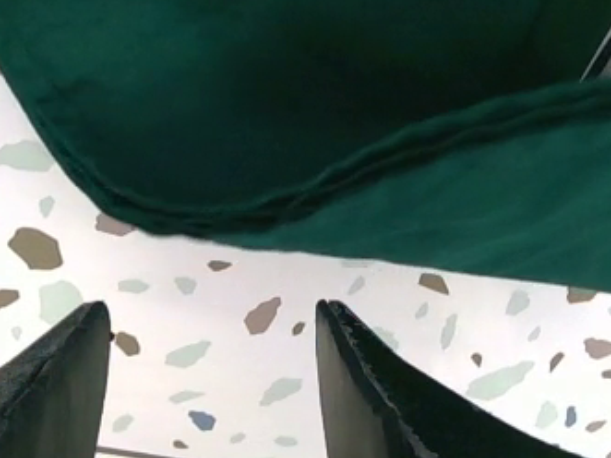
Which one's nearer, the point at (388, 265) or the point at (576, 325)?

the point at (388, 265)

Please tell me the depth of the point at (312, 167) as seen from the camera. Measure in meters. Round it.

0.25 m

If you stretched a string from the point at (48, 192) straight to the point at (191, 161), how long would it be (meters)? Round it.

0.05 m

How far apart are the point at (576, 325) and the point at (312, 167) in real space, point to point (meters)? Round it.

0.17 m

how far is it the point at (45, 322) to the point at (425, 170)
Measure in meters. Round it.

0.16 m

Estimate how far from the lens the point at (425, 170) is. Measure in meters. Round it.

0.19 m

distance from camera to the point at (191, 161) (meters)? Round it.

0.24 m

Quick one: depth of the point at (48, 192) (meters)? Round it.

0.24 m

